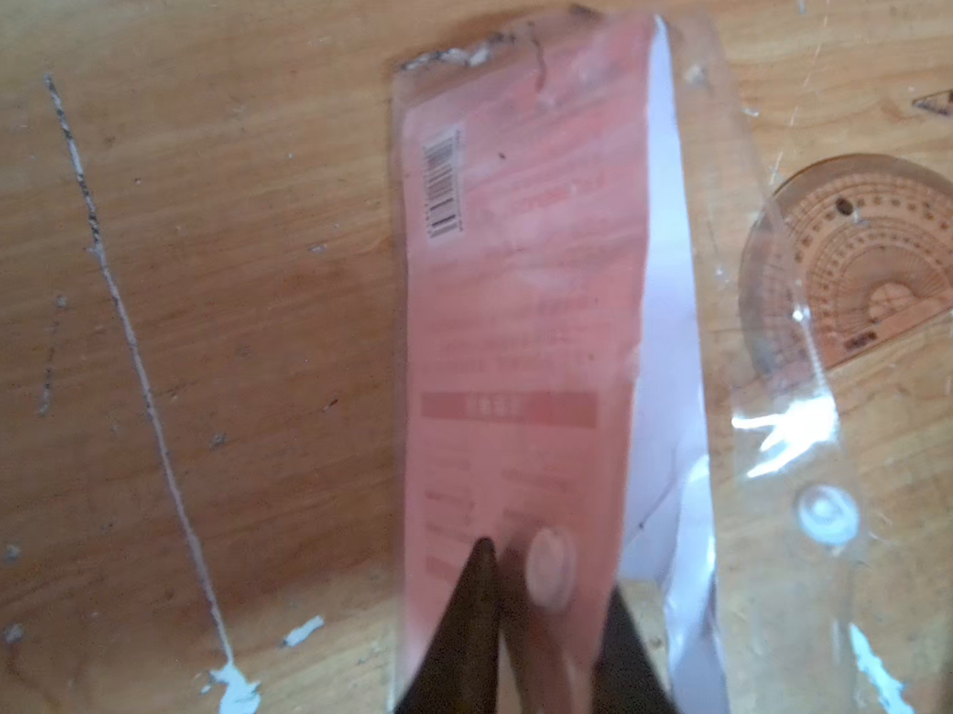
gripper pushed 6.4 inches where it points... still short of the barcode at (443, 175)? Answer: no
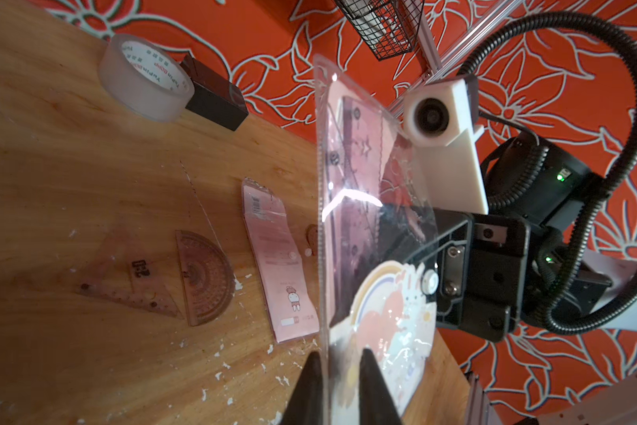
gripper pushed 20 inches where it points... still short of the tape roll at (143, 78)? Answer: no
